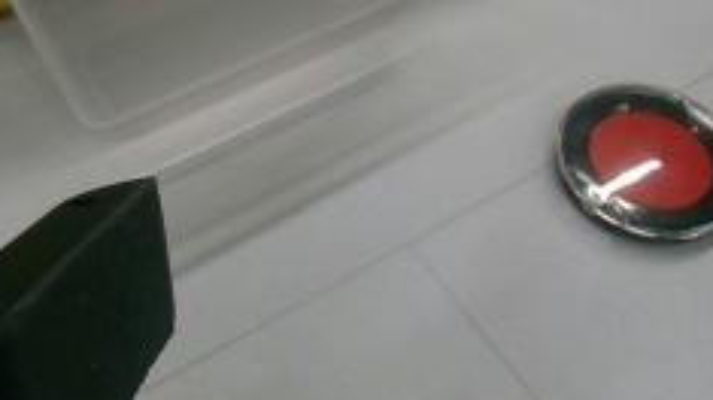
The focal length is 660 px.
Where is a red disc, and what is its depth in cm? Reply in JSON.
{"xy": [653, 165], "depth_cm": 20.9}
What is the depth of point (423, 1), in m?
0.25
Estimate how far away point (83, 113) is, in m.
0.21
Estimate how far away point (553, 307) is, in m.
0.19
